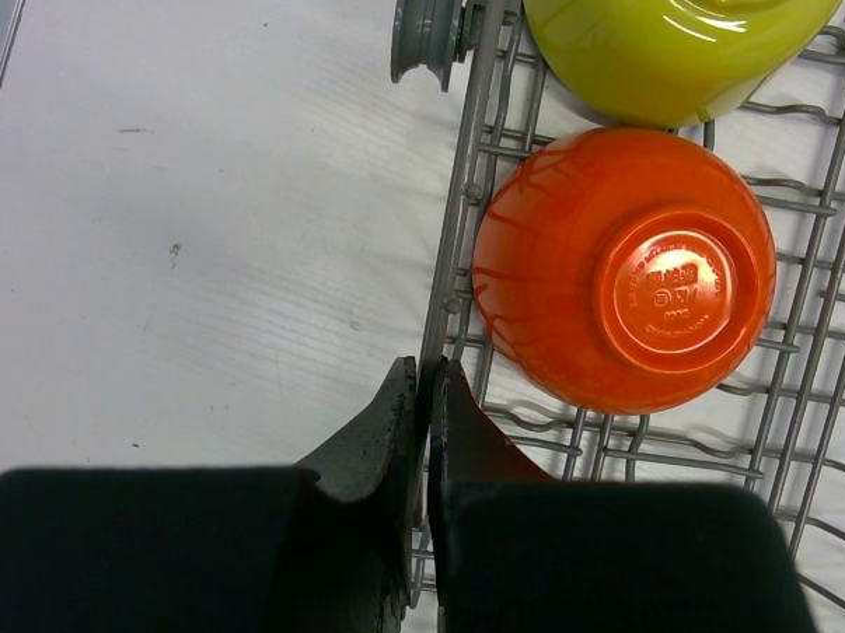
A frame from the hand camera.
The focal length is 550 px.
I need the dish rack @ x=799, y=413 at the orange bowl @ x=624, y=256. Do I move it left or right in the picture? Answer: left
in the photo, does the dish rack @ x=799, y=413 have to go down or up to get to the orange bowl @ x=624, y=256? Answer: up
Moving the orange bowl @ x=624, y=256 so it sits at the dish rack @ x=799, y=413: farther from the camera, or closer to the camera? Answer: farther
